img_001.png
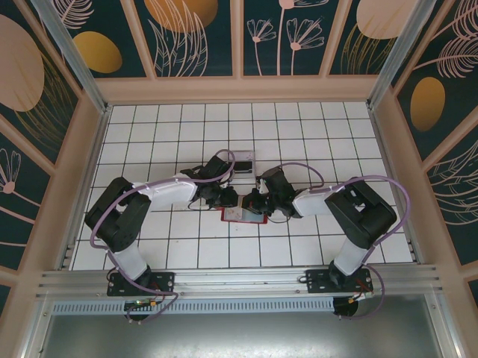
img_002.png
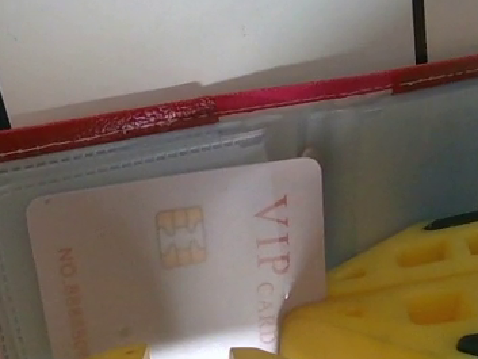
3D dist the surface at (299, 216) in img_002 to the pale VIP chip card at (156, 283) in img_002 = 1.2 inches
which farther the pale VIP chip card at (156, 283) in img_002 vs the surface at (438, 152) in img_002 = the surface at (438, 152) in img_002
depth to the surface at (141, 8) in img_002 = 3.8 inches
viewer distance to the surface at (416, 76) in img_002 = 4.9 inches
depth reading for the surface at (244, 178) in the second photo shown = 4.0 inches
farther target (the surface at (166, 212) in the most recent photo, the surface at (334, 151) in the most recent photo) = the surface at (334, 151) in the most recent photo
